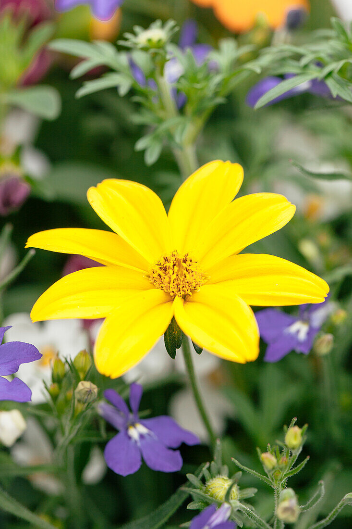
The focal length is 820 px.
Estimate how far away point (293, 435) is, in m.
0.112
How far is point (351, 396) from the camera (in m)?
0.175
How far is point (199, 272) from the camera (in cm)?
12.9
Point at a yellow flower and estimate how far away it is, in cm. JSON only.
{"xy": [176, 266], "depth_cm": 12.8}
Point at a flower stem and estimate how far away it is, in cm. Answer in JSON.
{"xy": [196, 390], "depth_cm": 13.7}
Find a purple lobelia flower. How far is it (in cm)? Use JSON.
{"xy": [141, 436], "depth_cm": 13.5}
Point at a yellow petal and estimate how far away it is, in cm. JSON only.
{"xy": [267, 281], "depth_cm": 12.0}
